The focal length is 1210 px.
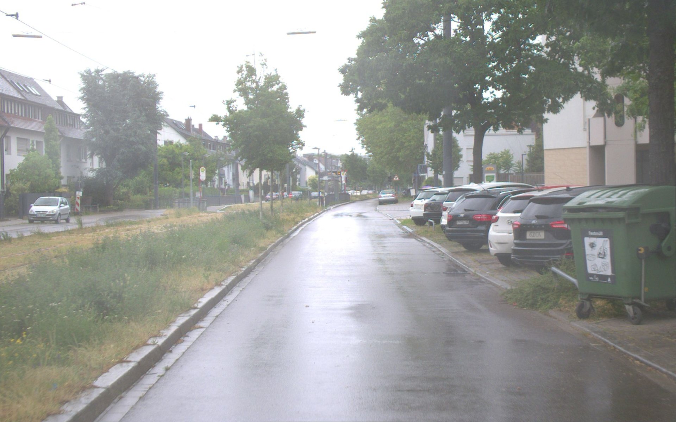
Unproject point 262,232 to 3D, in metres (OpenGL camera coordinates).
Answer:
(-1.95, -0.69, -32.21)

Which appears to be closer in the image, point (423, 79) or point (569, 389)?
point (569, 389)

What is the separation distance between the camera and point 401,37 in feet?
138

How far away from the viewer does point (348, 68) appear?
141 ft

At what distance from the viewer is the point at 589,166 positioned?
60.1 metres

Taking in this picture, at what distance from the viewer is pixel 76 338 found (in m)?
11.0

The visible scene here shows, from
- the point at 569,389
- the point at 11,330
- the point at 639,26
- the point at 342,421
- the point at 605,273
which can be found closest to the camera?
the point at 342,421

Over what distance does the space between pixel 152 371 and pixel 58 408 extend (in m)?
2.17

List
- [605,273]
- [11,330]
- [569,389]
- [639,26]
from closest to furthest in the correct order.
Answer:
1. [569,389]
2. [11,330]
3. [605,273]
4. [639,26]

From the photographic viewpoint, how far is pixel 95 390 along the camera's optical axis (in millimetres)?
8412

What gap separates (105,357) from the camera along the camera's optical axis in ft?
32.8

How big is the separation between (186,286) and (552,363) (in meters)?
7.40

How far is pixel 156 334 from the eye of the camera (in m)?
11.6

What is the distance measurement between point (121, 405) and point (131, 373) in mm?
927

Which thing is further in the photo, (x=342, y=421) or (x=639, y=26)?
(x=639, y=26)

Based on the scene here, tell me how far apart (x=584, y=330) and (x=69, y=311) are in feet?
18.3

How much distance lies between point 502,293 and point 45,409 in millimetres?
11217

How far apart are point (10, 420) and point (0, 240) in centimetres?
3035

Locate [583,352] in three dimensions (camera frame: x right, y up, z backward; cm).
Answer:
(235, -137, -1141)

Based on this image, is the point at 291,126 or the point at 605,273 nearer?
the point at 605,273

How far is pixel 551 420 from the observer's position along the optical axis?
7.99m

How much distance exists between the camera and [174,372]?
10.0 meters

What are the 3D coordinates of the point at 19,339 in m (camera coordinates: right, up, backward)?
(-2.97, -1.23, -11.32)
